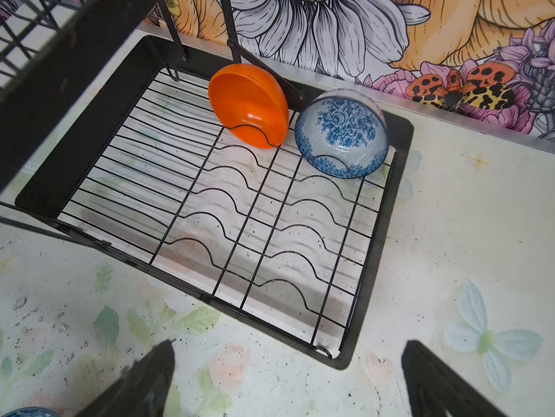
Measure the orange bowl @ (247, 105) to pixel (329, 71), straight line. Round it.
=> About 8 in
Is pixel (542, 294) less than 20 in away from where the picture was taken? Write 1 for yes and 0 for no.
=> 1
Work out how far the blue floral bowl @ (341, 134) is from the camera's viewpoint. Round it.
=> About 13 in
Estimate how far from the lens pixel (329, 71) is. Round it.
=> About 17 in
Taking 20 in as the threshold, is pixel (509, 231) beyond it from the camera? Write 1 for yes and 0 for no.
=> 0
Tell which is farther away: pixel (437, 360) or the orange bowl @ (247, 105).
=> The orange bowl @ (247, 105)
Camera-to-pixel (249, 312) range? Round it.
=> About 11 in
